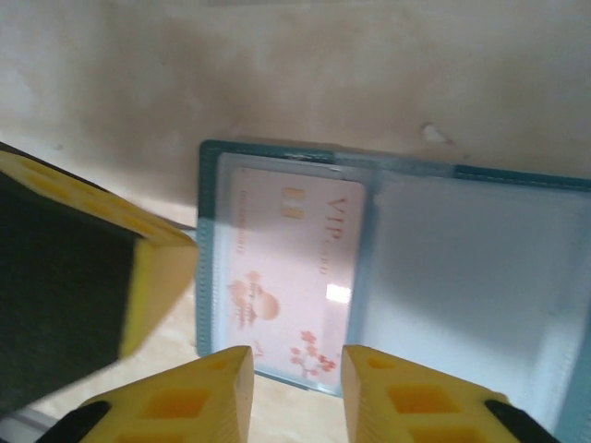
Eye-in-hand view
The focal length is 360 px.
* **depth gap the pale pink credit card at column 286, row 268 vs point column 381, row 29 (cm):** 2
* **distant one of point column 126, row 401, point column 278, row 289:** point column 278, row 289
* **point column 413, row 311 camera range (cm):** 13
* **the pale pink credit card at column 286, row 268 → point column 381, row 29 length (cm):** 9
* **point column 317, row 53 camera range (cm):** 13
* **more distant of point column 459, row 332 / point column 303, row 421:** point column 303, row 421
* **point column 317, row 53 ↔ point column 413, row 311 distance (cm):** 10
